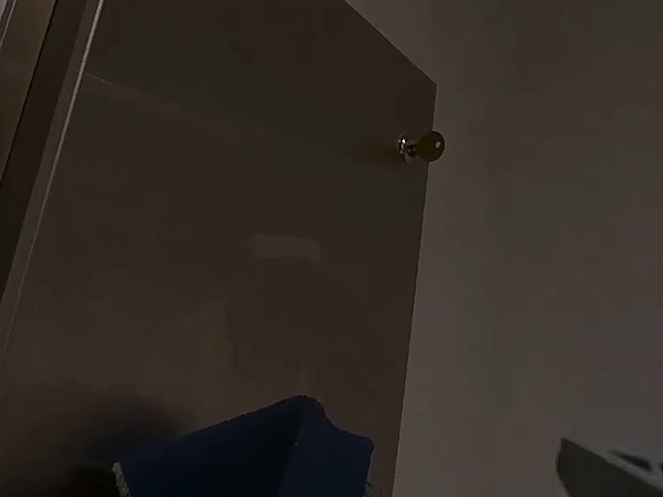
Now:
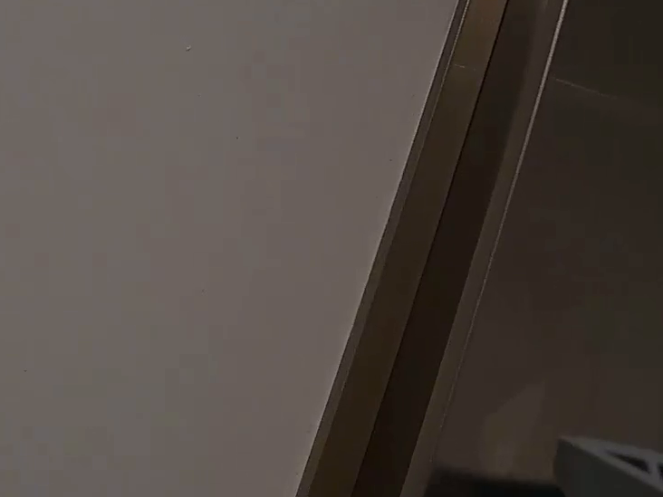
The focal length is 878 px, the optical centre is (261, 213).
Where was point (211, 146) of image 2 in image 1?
out of view
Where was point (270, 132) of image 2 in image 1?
out of view
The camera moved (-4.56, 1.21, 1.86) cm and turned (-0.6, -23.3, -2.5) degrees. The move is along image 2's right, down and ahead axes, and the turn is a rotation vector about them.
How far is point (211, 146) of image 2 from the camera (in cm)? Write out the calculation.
In image 1: out of view, so can't triangulate
Depth by eye: about 37.1 cm
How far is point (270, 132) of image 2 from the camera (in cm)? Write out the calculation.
In image 1: out of view, so can't triangulate
Depth by eye: about 38.4 cm
